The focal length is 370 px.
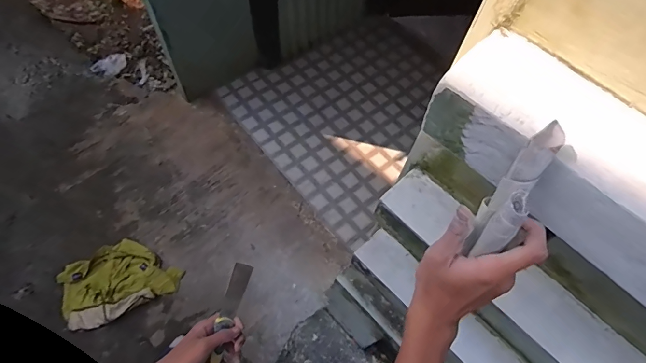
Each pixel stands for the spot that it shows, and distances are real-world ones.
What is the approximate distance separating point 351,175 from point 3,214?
1582mm

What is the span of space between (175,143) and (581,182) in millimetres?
1843

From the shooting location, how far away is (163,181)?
1.759 m

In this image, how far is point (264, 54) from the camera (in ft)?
6.917

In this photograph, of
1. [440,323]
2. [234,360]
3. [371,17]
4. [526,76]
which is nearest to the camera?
[526,76]

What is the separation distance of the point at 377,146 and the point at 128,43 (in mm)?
1622

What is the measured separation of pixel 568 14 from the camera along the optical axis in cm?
31.5

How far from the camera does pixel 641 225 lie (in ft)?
0.911

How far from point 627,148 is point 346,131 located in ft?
5.618

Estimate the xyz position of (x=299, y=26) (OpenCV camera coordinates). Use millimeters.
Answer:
(-132, -874, 2096)

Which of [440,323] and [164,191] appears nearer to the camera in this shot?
[440,323]

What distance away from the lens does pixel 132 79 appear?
6.973 feet

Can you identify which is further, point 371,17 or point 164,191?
point 371,17

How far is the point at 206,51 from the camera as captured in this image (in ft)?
6.427

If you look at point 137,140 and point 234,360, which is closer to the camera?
point 234,360

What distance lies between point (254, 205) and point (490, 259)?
1.497 m

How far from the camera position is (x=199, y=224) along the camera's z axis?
1684mm

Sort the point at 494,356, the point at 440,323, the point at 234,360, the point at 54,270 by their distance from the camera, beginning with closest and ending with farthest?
the point at 440,323, the point at 234,360, the point at 494,356, the point at 54,270

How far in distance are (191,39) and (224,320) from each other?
1.690 meters

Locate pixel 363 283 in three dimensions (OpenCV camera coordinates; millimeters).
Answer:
(113, 285, 1041)

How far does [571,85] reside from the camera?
33.5cm

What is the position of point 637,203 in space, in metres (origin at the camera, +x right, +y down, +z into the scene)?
(0.239, 0.017, 0.282)

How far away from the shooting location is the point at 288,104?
204.4 centimetres
